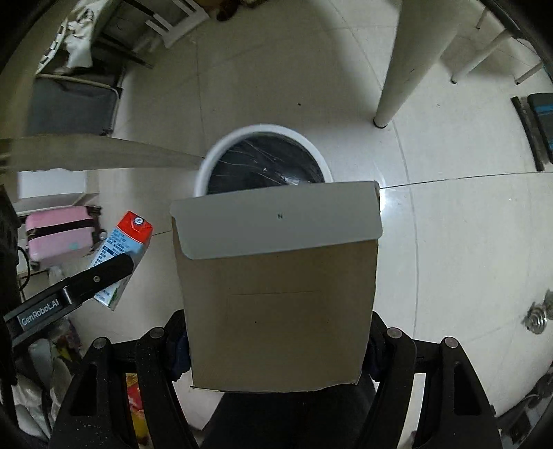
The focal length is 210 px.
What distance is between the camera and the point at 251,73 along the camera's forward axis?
1.925 feet

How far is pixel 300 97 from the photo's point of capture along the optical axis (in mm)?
563

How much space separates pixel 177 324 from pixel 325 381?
73mm

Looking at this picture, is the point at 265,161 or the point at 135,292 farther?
the point at 135,292

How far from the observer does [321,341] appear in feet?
0.28

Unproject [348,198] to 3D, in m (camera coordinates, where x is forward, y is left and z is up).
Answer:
(0.065, -0.024, 0.012)

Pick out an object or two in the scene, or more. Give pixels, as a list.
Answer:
- open cardboard box [279, 294]
- pink suitcase [58, 238]
- carton [130, 240]

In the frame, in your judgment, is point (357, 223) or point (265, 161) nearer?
point (357, 223)

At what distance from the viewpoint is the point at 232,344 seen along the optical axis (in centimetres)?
8.5

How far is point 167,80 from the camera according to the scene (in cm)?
69.3

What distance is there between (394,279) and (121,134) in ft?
4.49

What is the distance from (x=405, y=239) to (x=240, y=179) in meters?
0.48

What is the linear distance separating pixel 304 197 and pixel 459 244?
2.303 feet

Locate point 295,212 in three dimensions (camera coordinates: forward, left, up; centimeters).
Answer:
(6.7, -0.6, 0.7)

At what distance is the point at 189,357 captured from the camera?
0.264 ft

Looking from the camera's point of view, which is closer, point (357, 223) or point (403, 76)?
point (357, 223)

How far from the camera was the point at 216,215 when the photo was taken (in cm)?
6.5

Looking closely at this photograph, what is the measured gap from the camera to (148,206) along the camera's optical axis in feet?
2.60
